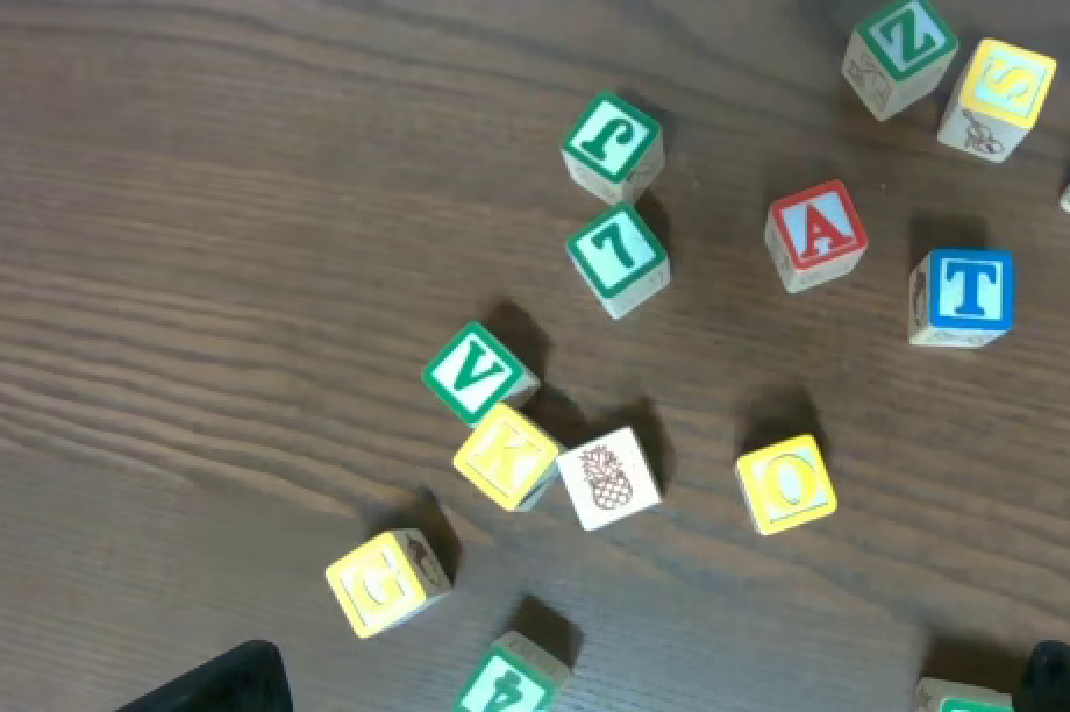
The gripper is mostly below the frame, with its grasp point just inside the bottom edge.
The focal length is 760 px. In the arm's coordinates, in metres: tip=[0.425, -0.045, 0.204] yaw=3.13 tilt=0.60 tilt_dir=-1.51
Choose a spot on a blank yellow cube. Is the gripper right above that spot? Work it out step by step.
Blank yellow cube: pixel (389, 580)
Going straight down, the gripper lands at: (668, 580)
Error right in the image: about -0.103 m
Error up in the image: about 0.000 m
Image right, in the arm's axes = (cos(yaw), sin(yaw)) = (cos(3.13), sin(3.13)) = (-1.000, 0.012)
Image up, in the arm's axes = (-sin(yaw), cos(yaw)) = (-0.012, -1.000)
Move = error right * image right + error up * image up = -0.103 * (-1.000, 0.012) + 0.000 * (-0.012, -1.000) = (0.103, -0.001) m
Target = tip + move = (0.425, -0.045) + (0.103, -0.001) = (0.528, -0.046) m
Distance to move = sqrt(0.103^2 + (-0.001)^2) = 0.103 m
Lined up (within 0.02 m)? 0.103 >= 0.02, so no
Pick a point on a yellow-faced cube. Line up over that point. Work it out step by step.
Yellow-faced cube: pixel (782, 473)
Going straight down, the gripper lands at: (668, 580)
Error right in the image: about 0.042 m
Error up in the image: about 0.039 m
Image right, in the arm's axes = (cos(yaw), sin(yaw)) = (cos(3.13), sin(3.13)) = (-1.000, 0.012)
Image up, in the arm's axes = (-sin(yaw), cos(yaw)) = (-0.012, -1.000)
Move = error right * image right + error up * image up = 0.042 * (-1.000, 0.012) + 0.039 * (-0.012, -1.000) = (-0.042, -0.038) m
Target = tip + move = (0.425, -0.045) + (-0.042, -0.038) = (0.383, -0.083) m
Distance to move = sqrt((-0.042)^2 + (-0.038)^2) = 0.057 m
Lined up before moving (within 0.02 m)? 0.057 >= 0.02, so no
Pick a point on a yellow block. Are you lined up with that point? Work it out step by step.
Yellow block: pixel (1008, 73)
Going straight down, the gripper lands at: (668, 580)
Error right in the image: about 0.131 m
Error up in the image: about 0.193 m
Image right, in the arm's axes = (cos(yaw), sin(yaw)) = (cos(3.13), sin(3.13)) = (-1.000, 0.012)
Image up, in the arm's axes = (-sin(yaw), cos(yaw)) = (-0.012, -1.000)
Move = error right * image right + error up * image up = 0.131 * (-1.000, 0.012) + 0.193 * (-0.012, -1.000) = (-0.133, -0.191) m
Target = tip + move = (0.425, -0.045) + (-0.133, -0.191) = (0.292, -0.236) m
Distance to move = sqrt((-0.133)^2 + (-0.191)^2) = 0.233 m
Lined up (within 0.02 m)? 0.233 >= 0.02, so no
